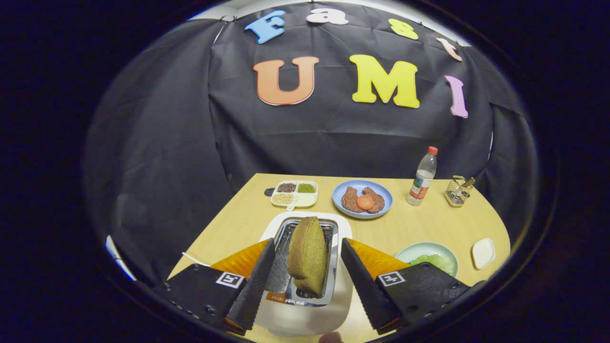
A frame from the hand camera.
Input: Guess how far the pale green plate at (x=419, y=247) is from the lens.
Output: 269 millimetres
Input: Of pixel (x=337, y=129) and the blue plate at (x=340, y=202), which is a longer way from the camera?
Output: pixel (x=337, y=129)
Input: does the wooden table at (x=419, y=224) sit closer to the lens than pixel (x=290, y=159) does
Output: yep
